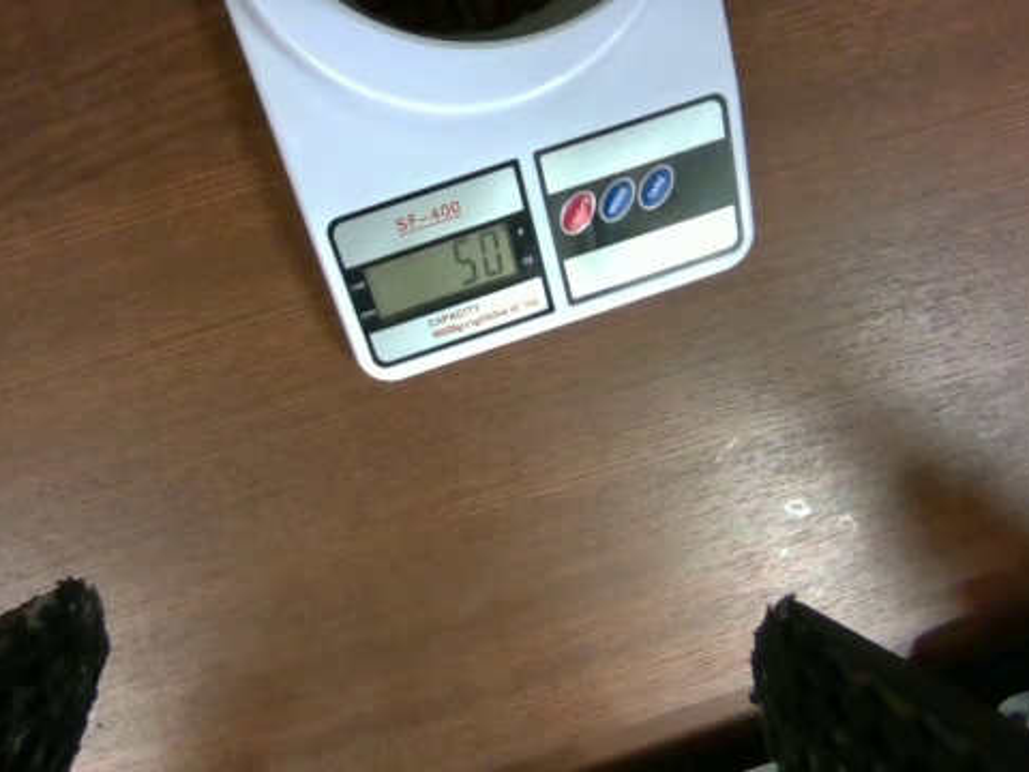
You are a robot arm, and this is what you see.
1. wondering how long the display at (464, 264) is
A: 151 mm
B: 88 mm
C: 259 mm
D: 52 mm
D
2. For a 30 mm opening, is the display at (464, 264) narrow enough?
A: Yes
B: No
A
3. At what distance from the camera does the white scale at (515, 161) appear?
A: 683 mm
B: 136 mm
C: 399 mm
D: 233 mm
D
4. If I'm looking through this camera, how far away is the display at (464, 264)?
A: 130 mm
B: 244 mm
B
